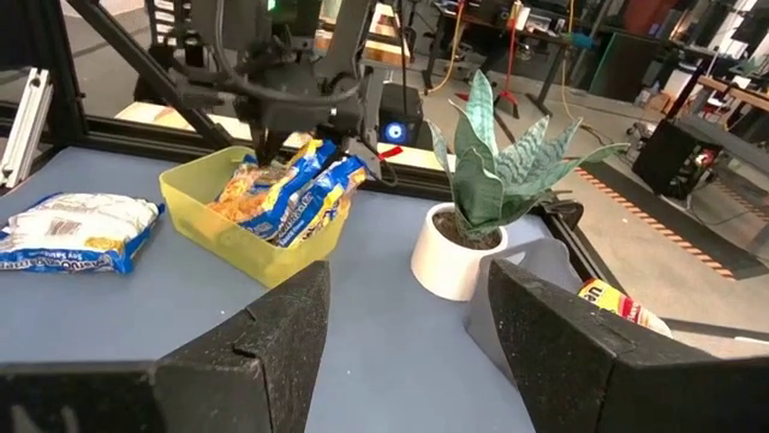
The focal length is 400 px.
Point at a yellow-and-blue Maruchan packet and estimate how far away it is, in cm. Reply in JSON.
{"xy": [321, 206], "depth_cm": 36.8}
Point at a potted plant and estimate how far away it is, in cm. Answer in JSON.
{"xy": [530, 160], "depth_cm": 40.5}
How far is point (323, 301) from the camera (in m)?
0.096
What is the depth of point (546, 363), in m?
0.078
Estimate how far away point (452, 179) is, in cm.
40.7
